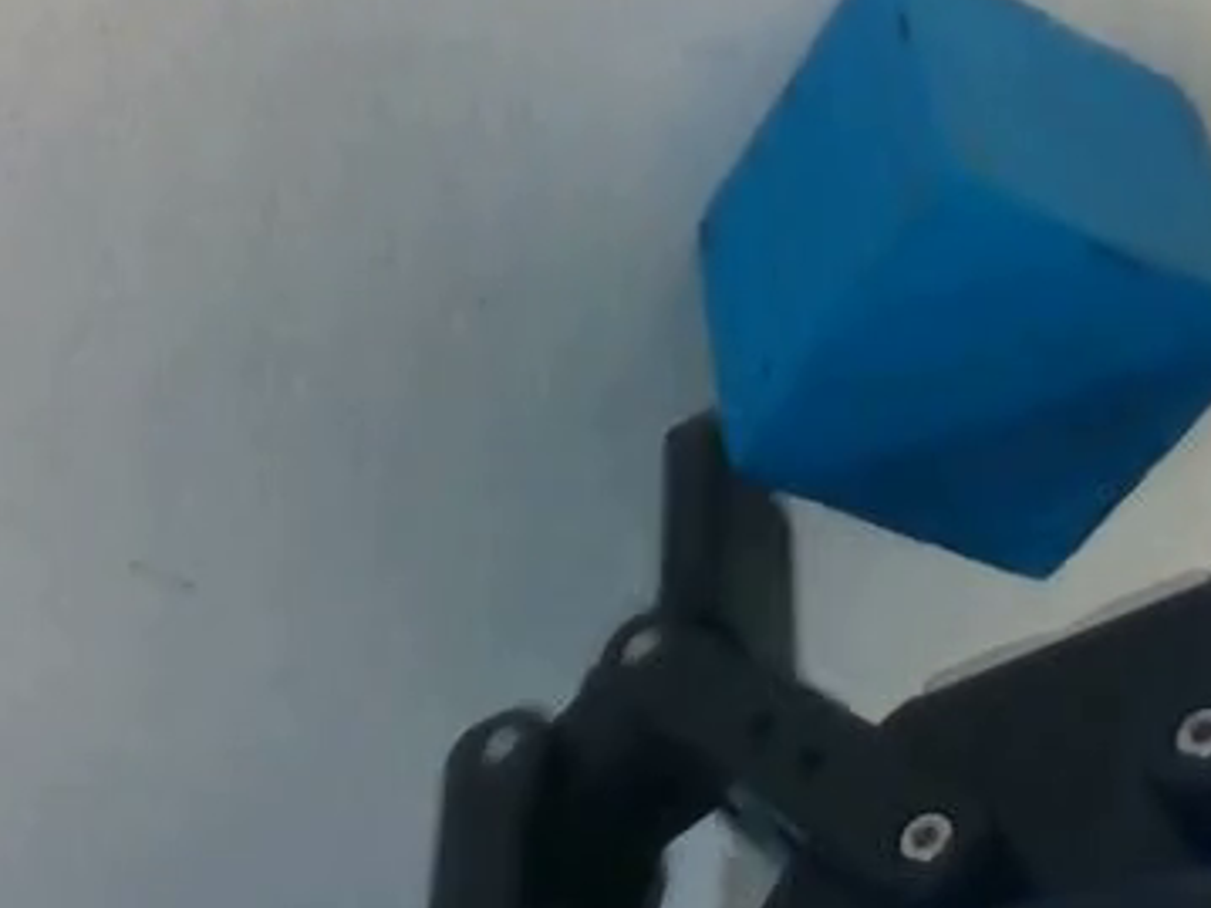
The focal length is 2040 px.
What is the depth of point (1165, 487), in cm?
32.9
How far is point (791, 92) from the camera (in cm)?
26.2
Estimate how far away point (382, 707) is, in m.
0.35
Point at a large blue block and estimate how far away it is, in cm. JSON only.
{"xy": [986, 281], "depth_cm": 23.1}
